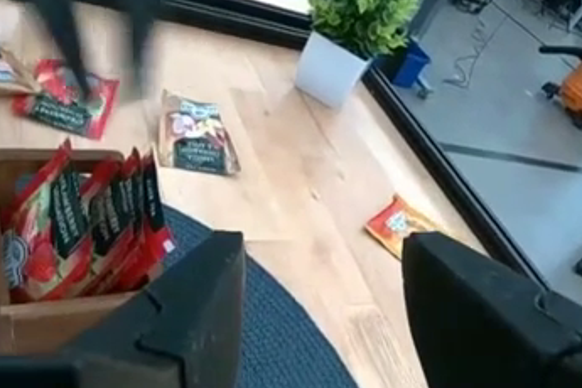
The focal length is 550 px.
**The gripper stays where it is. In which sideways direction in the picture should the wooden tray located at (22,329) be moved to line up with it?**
Right.

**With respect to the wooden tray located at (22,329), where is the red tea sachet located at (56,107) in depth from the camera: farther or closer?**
Farther.

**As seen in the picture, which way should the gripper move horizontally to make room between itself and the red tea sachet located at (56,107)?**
Right.

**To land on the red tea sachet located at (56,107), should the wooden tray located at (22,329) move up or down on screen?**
Up.

